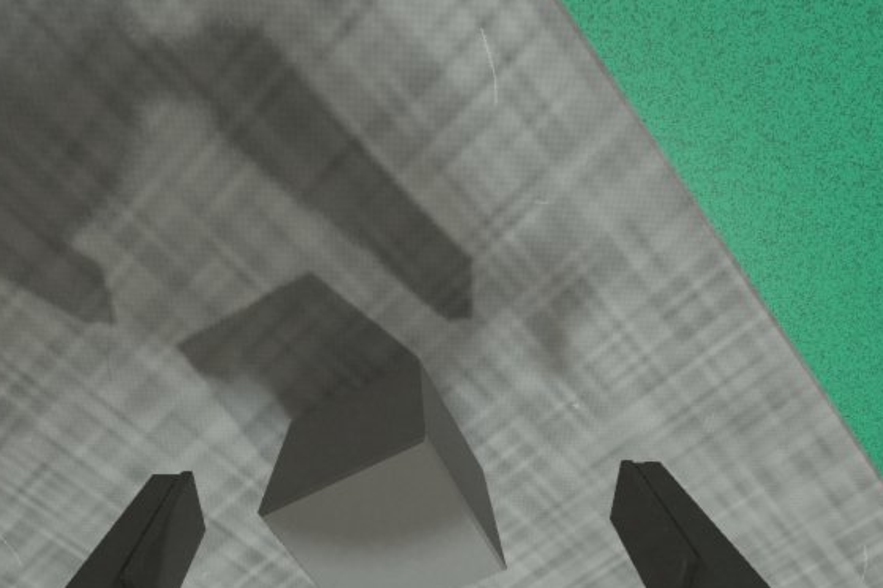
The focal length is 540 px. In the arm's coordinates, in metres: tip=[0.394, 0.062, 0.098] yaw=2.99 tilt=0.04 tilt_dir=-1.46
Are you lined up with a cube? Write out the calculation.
Cube: pixel (383, 500)
Where the gripper would land: (408, 478)
Error right in the image ~ -0.006 m
Error up in the image ~ -0.006 m
Image right, in the arm's axes = (cos(yaw), sin(yaw)) = (cos(2.99), sin(2.99)) = (-0.989, 0.151)
Image up, in the arm's axes = (-sin(yaw), cos(yaw)) = (-0.151, -0.989)
Move = error right * image right + error up * image up = -0.006 * (-0.989, 0.151) + (-0.006) * (-0.151, -0.989) = (0.007, 0.005) m
Target = tip + move = (0.394, 0.062) + (0.007, 0.005) = (0.401, 0.067) m
Distance to move = sqrt(0.007**2 + 0.005**2) = 0.009 m
Lined up (within 0.02 m)? 0.009 < 0.02, so yes
